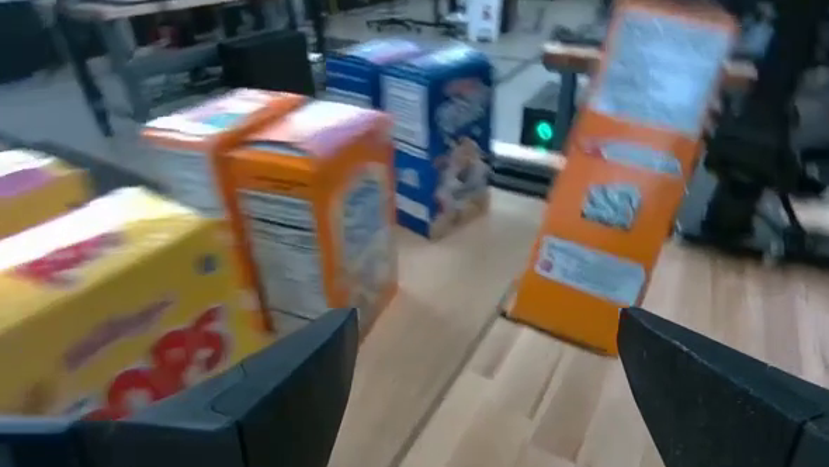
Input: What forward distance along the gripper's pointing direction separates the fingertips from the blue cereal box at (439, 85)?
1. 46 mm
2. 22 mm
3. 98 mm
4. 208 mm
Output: 4
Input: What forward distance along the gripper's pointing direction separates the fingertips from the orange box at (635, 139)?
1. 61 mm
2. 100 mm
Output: 1
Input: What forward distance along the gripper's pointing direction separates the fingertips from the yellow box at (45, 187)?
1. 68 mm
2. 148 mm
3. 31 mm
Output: 1
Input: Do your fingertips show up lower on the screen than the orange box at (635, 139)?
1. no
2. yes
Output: 2
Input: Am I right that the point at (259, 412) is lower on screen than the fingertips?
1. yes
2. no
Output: 1
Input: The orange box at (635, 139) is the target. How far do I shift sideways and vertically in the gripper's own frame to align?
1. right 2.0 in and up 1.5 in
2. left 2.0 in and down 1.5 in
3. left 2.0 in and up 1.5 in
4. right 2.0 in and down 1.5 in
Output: 1
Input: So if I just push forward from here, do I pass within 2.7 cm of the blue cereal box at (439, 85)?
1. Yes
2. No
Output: 2
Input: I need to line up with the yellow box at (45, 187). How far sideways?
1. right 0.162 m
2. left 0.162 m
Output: 2
